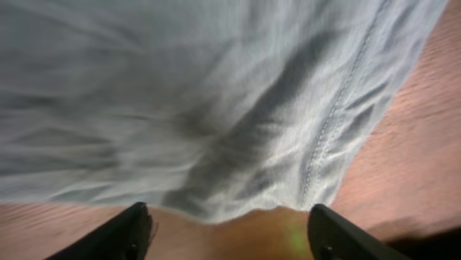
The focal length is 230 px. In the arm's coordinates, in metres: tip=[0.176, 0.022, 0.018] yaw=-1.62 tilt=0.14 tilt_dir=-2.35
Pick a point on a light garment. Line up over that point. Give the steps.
Light garment: at (196, 107)
Where the gripper would land: (222, 169)
Error right in the image ≈ -0.011 m
Error up in the image ≈ 0.036 m
Image right, in the arm's axes = (cos(yaw), sin(yaw)) = (cos(-1.62), sin(-1.62)) = (-0.049, -0.999)
Image up, in the arm's axes = (-sin(yaw), cos(yaw)) = (0.999, -0.049)
Move = error right × image right + error up × image up = -0.011 × (-0.049, -0.999) + 0.036 × (0.999, -0.049) = (0.037, 0.009) m
Goal = tip + move = (0.176, 0.022) + (0.037, 0.009) = (0.213, 0.031) m
Length of the move = √(0.037² + 0.009²) = 0.038 m
Lined up to begin with (within 0.02 m)? 0.038 ≥ 0.02, so no
